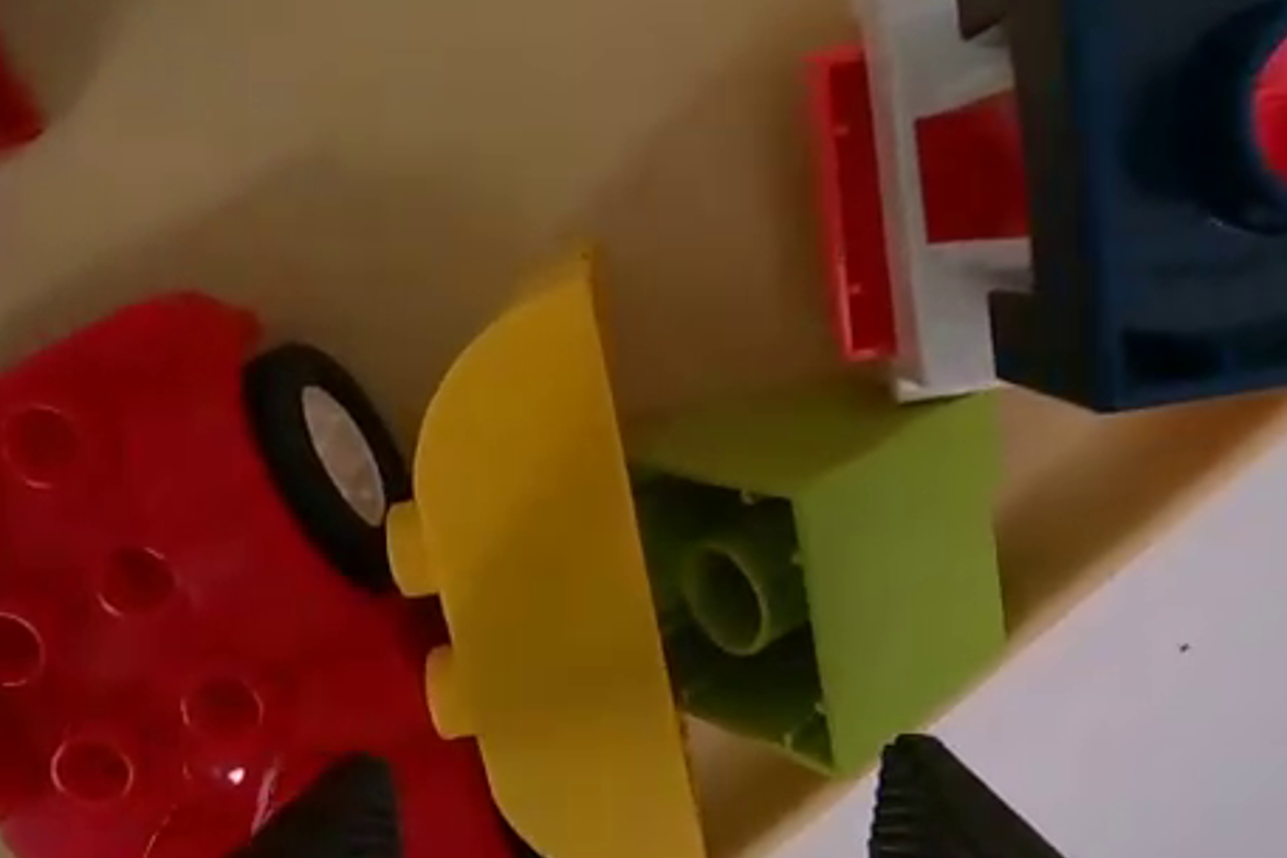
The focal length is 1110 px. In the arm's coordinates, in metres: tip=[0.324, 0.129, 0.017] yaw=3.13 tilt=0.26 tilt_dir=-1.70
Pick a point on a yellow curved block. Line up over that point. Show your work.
Yellow curved block: pixel (560, 622)
Going straight down, the gripper lands at: (637, 730)
Offset right in the image ~ -0.007 m
Offset up in the image ~ 0.011 m
Image right, in the arm's axes = (cos(yaw), sin(yaw)) = (cos(3.13), sin(3.13)) = (-1.000, 0.012)
Image up, in the arm's axes = (-sin(yaw), cos(yaw)) = (-0.012, -1.000)
Move = offset right * image right + offset up * image up = -0.007 * (-1.000, 0.012) + 0.011 * (-0.012, -1.000) = (0.007, -0.011) m
Target = tip + move = (0.324, 0.129) + (0.007, -0.011) = (0.331, 0.118) m
Distance to move = sqrt(0.007**2 + (-0.011)**2) = 0.013 m
Already lined up (within 0.02 m)? 0.013 < 0.02, so yes
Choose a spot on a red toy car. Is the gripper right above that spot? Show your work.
Red toy car: pixel (136, 596)
Going straight down, the gripper lands at: (637, 730)
Offset right in the image ~ -0.050 m
Offset up in the image ~ 0.012 m
Image right, in the arm's axes = (cos(yaw), sin(yaw)) = (cos(3.13), sin(3.13)) = (-1.000, 0.012)
Image up, in the arm's axes = (-sin(yaw), cos(yaw)) = (-0.012, -1.000)
Move = offset right * image right + offset up * image up = -0.050 * (-1.000, 0.012) + 0.012 * (-0.012, -1.000) = (0.050, -0.013) m
Target = tip + move = (0.324, 0.129) + (0.050, -0.013) = (0.374, 0.116) m
Distance to move = sqrt(0.050**2 + (-0.013)**2) = 0.052 m
Lined up (within 0.02 m)? 0.052 >= 0.02, so no
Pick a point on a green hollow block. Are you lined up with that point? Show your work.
Green hollow block: pixel (910, 568)
Going straight down, the gripper lands at: (637, 730)
Offset right in the image ~ 0.028 m
Offset up in the image ~ 0.013 m
Image right, in the arm's axes = (cos(yaw), sin(yaw)) = (cos(3.13), sin(3.13)) = (-1.000, 0.012)
Image up, in the arm's axes = (-sin(yaw), cos(yaw)) = (-0.012, -1.000)
Move = offset right * image right + offset up * image up = 0.028 * (-1.000, 0.012) + 0.013 * (-0.012, -1.000) = (-0.028, -0.013) m
Target = tip + move = (0.324, 0.129) + (-0.028, -0.013) = (0.296, 0.116) m
Distance to move = sqrt((-0.028)**2 + (-0.013)**2) = 0.031 m
Lined up (within 0.02 m)? 0.031 >= 0.02, so no
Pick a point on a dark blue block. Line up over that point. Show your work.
Dark blue block: pixel (1079, 142)
Going straight down, the gripper lands at: (637, 730)
Offset right in the image ~ 0.025 m
Offset up in the image ~ 0.054 m
Image right, in the arm's axes = (cos(yaw), sin(yaw)) = (cos(3.13), sin(3.13)) = (-1.000, 0.012)
Image up, in the arm's axes = (-sin(yaw), cos(yaw)) = (-0.012, -1.000)
Move = offset right * image right + offset up * image up = 0.025 * (-1.000, 0.012) + 0.054 * (-0.012, -1.000) = (-0.026, -0.054) m
Target = tip + move = (0.324, 0.129) + (-0.026, -0.054) = (0.298, 0.075) m
Distance to move = sqrt((-0.026)**2 + (-0.054)**2) = 0.060 m
Already lined up (within 0.02 m)? 0.060 >= 0.02, so no
